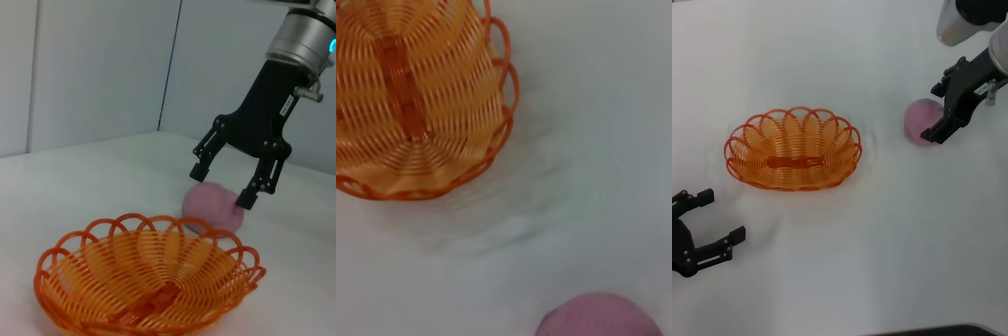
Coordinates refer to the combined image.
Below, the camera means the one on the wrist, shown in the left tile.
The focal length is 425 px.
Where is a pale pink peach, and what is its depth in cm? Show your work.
Pixel: (208, 206)
Edges: (186, 195), (243, 215)
Size in the image = √((243 − 186)² + (215 − 195)²) = 60 px
Real size ≈ 6.4 cm
Distance from the camera = focal length × real size ÷ size in the image = 425 × 6.4 ÷ 60 = 45.3 cm
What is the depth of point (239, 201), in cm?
42.9
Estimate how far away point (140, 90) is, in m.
0.837
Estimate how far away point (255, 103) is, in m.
0.408
